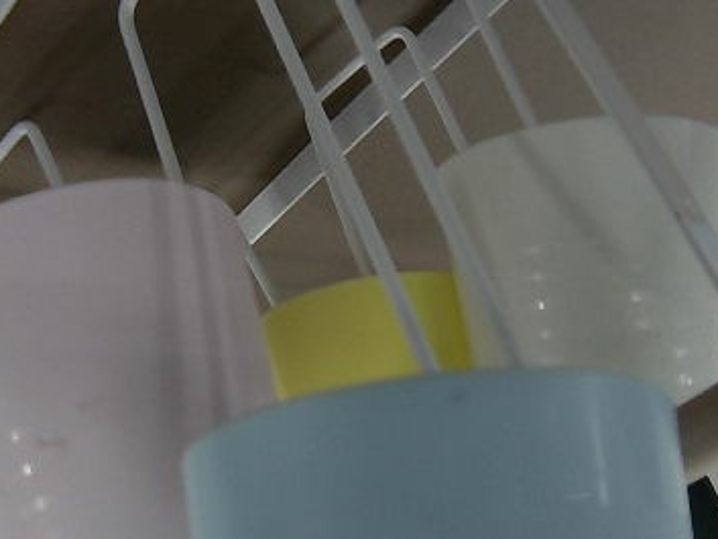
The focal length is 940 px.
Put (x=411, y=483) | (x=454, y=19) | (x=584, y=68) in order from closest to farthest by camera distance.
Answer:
1. (x=411, y=483)
2. (x=584, y=68)
3. (x=454, y=19)

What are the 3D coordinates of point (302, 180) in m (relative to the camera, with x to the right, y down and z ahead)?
(-0.020, -0.032, 0.337)

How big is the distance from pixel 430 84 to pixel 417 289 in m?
0.071

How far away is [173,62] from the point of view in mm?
282

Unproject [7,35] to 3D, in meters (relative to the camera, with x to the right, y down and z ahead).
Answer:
(-0.092, -0.061, 0.254)

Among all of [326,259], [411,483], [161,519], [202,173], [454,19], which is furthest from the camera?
[326,259]

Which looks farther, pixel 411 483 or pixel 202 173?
pixel 202 173

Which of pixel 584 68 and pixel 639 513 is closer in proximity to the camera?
pixel 639 513

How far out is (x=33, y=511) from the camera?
16.7 cm

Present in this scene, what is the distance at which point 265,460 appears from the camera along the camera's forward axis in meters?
0.108

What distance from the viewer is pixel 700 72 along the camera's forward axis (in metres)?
0.398

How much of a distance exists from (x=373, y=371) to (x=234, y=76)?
0.108m

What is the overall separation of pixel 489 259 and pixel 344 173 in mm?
52

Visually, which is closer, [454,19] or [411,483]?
[411,483]

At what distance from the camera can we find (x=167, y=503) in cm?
16.5

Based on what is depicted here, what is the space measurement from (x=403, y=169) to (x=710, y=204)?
0.165 metres

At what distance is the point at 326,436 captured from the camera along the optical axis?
0.104m

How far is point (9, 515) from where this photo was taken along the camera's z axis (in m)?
0.170

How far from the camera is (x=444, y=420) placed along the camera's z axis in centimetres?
10.1

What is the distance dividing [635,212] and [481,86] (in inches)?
5.87

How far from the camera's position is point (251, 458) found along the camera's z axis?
0.110 meters

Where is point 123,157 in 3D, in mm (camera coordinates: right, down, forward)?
(-76, -36, 308)
